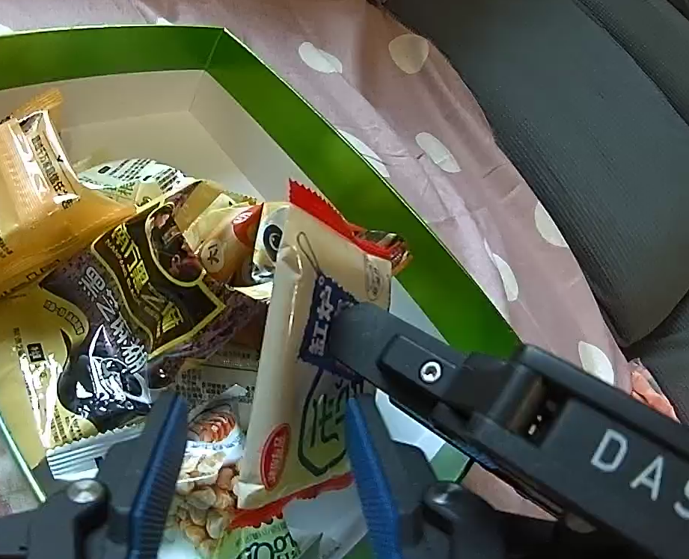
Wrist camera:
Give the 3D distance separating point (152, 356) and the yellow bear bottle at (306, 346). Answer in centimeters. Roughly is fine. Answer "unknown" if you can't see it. unknown
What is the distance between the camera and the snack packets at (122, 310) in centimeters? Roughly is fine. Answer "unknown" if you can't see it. 15 centimetres
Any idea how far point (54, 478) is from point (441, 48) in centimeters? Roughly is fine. 71 centimetres
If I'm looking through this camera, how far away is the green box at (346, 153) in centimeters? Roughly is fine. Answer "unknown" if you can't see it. 24 centimetres
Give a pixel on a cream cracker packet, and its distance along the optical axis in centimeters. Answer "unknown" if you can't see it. (309, 370), 12 centimetres
